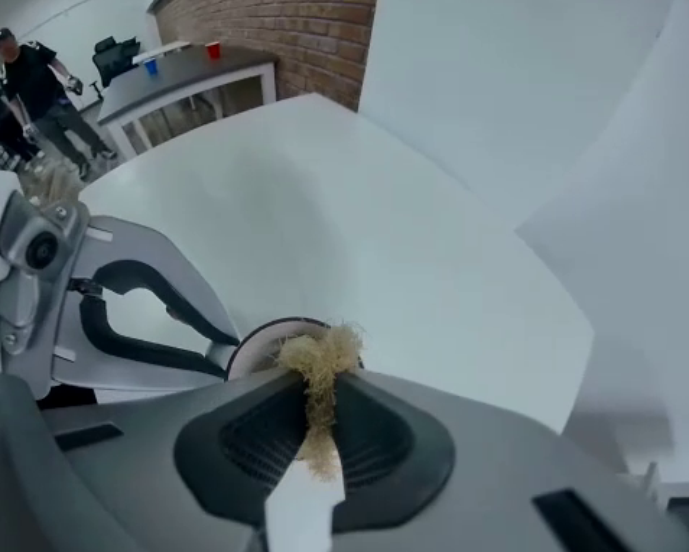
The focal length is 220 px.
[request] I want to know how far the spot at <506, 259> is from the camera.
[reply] 28.1 centimetres, roughly.
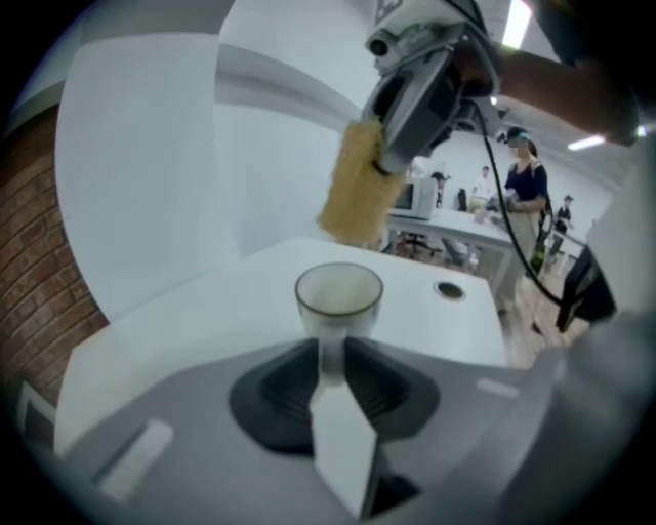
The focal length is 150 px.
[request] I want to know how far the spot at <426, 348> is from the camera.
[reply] 15.9 centimetres, roughly.
